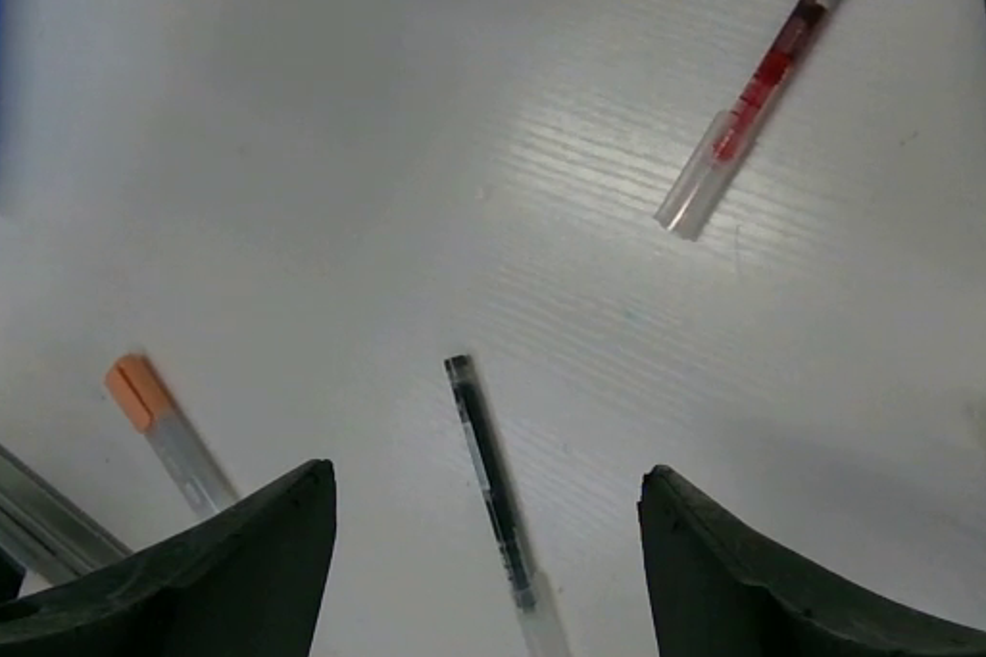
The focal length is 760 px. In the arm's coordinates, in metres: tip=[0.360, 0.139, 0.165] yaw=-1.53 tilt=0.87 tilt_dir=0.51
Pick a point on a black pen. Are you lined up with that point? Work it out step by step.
Black pen: pixel (502, 502)
Going straight down, the gripper lands at: (693, 393)
Offset right in the picture ≈ -0.078 m
Offset up in the picture ≈ -0.051 m
Picture right, in the arm's axes = (cos(yaw), sin(yaw)) = (cos(-1.53), sin(-1.53)) = (0.041, -0.999)
Picture up, in the arm's axes = (-sin(yaw), cos(yaw)) = (0.999, 0.041)
Move = offset right × picture right + offset up × picture up = -0.078 × (0.041, -0.999) + (-0.051) × (0.999, 0.041) = (-0.054, 0.076) m
Goal = tip + move = (0.360, 0.139) + (-0.054, 0.076) = (0.306, 0.215) m
Distance to move = √((-0.054)² + 0.076²) = 0.093 m
Lined up (within 0.02 m)? 0.093 ≥ 0.02, so no
